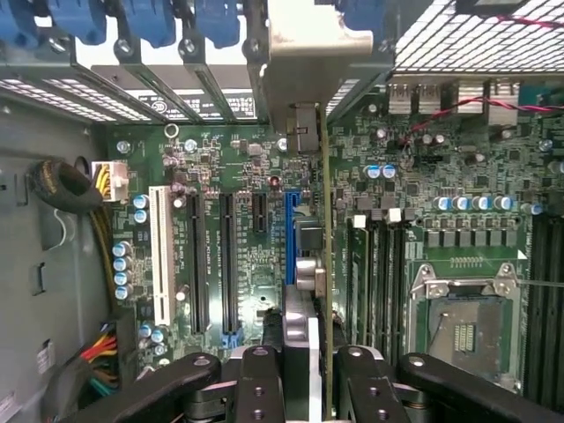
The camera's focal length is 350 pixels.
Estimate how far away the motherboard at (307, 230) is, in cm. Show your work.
Actual size ≈ 27.4 cm
Edge pixels: (113, 218), (531, 244)
Apparent size = √((531 - 113)² + (244 - 218)²) = 419 px
Depth = focal length × actual size / apparent size = 350 × 27.4 / 419 = 22.9 cm
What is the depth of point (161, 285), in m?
0.211
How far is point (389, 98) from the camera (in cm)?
20.2
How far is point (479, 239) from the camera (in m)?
0.221
